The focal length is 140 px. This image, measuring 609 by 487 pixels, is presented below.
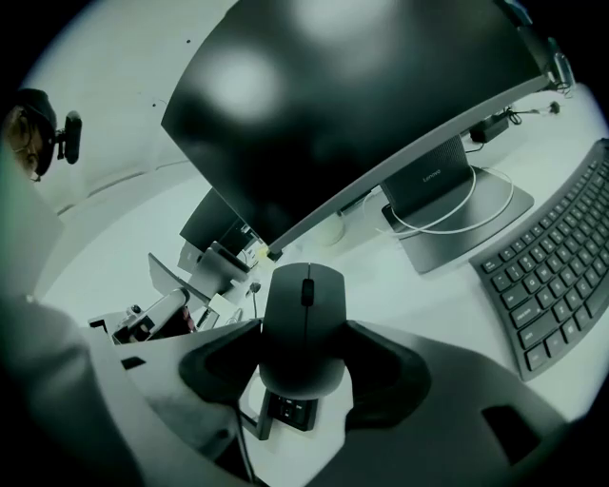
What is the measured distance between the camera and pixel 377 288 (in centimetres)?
18.8

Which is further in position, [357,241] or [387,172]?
[357,241]

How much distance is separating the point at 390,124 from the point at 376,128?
0.015 meters

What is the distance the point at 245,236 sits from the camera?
78.9cm

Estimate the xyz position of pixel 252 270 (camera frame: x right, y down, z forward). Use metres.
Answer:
(-0.265, 0.125, 0.708)

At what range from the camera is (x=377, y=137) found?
108 mm

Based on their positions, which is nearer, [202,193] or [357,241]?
[357,241]

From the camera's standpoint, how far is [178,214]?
1.924 meters

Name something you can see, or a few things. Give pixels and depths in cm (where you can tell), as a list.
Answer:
- keyboard (562, 275)
- dark mouse (304, 328): 9.4 cm

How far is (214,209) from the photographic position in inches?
27.96

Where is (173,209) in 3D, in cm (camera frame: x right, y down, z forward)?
(-220.7, -62.1, 189.2)

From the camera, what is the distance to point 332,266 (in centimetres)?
29.5

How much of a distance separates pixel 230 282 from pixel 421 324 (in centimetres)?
82.6

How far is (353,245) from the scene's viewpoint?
0.289 m

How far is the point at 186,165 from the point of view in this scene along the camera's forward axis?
8.059 feet

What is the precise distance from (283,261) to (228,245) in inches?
19.59

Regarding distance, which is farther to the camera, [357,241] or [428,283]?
[357,241]
